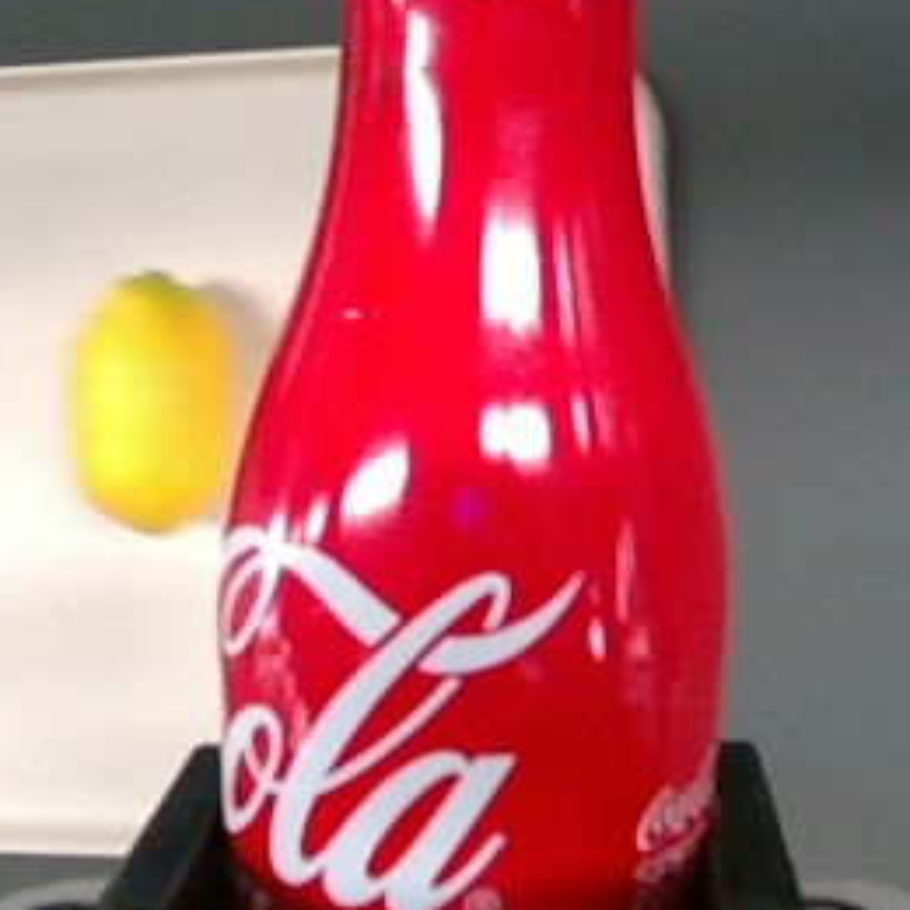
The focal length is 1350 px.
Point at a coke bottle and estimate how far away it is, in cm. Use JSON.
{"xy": [474, 547], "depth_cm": 11.2}
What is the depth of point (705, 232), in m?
0.43
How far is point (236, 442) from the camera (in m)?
0.43
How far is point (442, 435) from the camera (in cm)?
11.3
